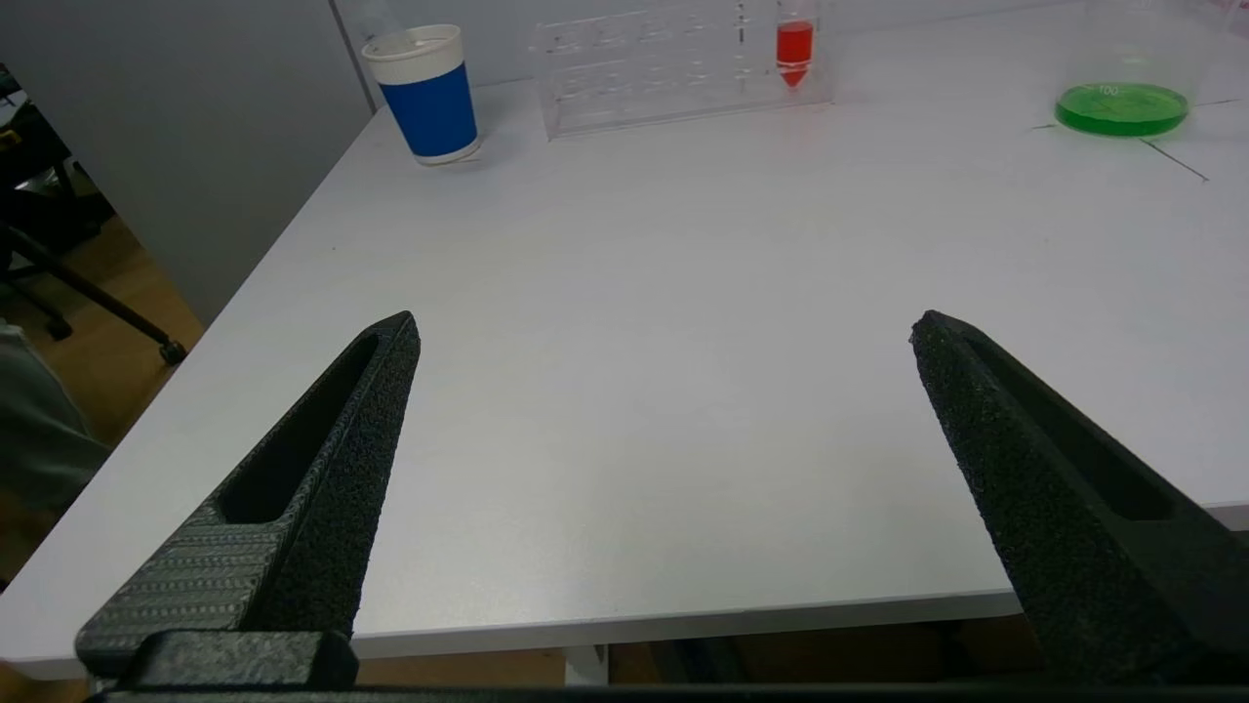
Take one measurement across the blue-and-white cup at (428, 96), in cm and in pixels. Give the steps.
True size ≈ 6.5 cm
Endpoints: (389, 106), (469, 86)
Apparent size = sqrt((469 - 389)^2 + (106 - 86)^2) = 82 px
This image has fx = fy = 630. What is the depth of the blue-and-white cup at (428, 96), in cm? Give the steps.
Distance = focal length * true size / apparent size = 630 * 6.5 / 82 = 49.9 cm
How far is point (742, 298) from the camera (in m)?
0.338
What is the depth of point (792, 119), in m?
0.503
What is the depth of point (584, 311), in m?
0.349
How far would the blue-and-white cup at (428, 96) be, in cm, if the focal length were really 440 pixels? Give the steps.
Distance = focal length * true size / apparent size = 440 * 6.5 / 82 = 34.9 cm
